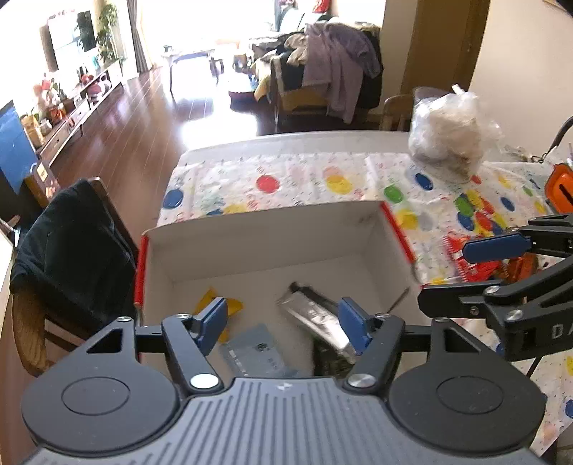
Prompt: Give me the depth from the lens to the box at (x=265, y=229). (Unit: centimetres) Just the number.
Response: 30.5

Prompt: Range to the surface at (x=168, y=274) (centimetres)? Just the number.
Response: 32.6

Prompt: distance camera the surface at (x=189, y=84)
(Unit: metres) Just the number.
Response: 2.860

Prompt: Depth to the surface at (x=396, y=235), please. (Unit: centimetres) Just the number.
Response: 27.6

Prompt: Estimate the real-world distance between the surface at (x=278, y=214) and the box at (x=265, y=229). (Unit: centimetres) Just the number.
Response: 2.5

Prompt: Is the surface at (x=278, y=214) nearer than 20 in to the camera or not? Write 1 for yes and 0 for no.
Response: 1

